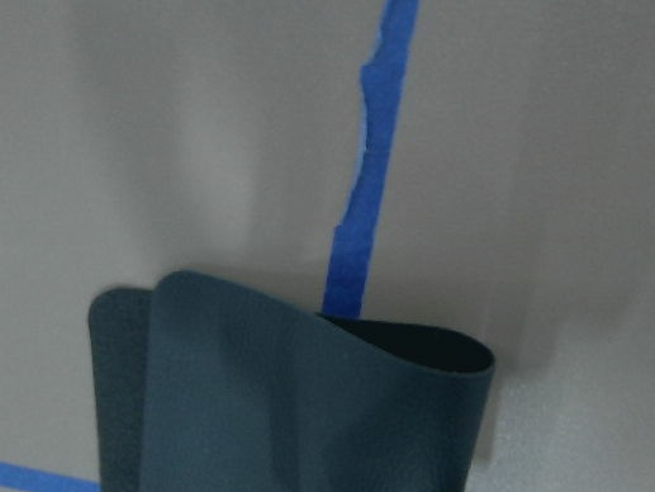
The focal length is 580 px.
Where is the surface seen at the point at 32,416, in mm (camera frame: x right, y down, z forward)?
(-90, 52, 182)

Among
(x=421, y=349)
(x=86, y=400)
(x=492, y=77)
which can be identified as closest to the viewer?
(x=492, y=77)

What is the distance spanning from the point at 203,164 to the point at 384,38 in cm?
5.3

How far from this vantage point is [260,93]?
13.6 centimetres

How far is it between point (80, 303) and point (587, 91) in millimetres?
141

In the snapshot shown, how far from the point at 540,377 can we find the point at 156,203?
11.0 cm

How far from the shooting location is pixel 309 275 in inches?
6.00

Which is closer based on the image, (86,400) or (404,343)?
(404,343)

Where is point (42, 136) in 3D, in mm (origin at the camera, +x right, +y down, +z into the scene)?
(-72, -28, 148)

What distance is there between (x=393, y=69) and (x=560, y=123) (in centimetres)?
4.0

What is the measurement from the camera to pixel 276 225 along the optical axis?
148 millimetres

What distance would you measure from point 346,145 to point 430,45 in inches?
1.16

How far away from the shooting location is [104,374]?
0.170 metres

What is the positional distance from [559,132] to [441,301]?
0.050 meters

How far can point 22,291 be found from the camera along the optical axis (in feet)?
0.544

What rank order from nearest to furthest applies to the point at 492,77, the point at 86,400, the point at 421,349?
the point at 492,77 → the point at 421,349 → the point at 86,400

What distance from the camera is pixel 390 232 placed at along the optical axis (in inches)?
5.72

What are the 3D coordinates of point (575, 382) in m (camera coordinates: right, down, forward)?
(0.065, 0.036, 0.154)

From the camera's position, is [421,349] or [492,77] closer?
[492,77]

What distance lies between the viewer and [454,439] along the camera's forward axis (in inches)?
5.55

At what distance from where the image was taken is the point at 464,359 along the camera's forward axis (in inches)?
5.85

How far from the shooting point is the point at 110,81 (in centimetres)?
14.0
